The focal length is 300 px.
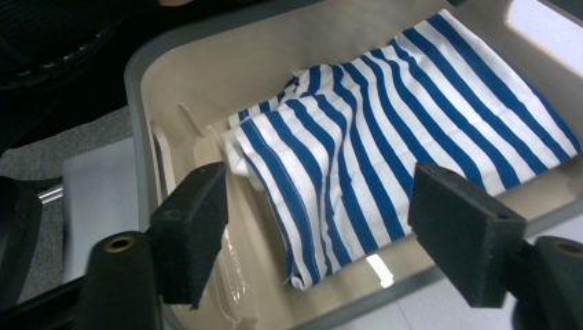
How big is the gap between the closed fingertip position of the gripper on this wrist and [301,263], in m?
0.06

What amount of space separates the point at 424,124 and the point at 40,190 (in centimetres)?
129.7

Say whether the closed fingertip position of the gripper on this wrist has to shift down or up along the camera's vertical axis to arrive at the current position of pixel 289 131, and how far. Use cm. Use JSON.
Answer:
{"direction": "up", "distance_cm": 2.8}

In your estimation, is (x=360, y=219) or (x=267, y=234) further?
(x=267, y=234)

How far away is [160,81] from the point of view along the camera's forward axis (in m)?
0.20

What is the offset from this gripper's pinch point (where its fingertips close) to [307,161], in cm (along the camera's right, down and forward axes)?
(0.1, -0.8, 6.2)

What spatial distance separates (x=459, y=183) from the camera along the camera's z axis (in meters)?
0.08

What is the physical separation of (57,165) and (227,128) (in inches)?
46.27

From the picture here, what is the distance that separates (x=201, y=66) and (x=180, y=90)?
2.3cm

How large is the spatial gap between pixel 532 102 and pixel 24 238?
32.8cm

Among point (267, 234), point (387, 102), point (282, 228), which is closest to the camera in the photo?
point (282, 228)

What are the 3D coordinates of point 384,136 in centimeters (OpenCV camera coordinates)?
(6.7, -2.0, 21.4)

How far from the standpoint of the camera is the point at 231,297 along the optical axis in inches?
7.25

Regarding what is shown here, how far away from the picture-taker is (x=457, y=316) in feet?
0.55

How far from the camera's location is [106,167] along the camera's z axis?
0.829ft

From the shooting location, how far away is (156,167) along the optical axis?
0.15 metres

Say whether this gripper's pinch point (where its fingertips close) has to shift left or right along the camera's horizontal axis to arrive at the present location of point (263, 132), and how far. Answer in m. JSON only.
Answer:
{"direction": "left", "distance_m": 0.027}

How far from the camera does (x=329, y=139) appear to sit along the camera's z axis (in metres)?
0.19

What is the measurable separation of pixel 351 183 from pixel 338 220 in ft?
0.08

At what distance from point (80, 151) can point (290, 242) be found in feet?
4.05

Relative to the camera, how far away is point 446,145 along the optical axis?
196mm

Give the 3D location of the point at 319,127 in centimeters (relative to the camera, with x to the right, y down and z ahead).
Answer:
(1.9, -2.4, 19.5)

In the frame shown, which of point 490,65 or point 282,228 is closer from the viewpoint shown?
point 282,228

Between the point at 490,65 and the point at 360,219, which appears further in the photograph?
the point at 490,65

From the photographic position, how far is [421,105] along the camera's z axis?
0.730 feet

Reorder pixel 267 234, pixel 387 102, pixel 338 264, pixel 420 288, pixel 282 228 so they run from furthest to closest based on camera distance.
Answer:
pixel 387 102 > pixel 267 234 > pixel 338 264 > pixel 282 228 > pixel 420 288

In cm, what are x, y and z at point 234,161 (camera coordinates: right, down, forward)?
(-3.7, -0.2, 19.4)
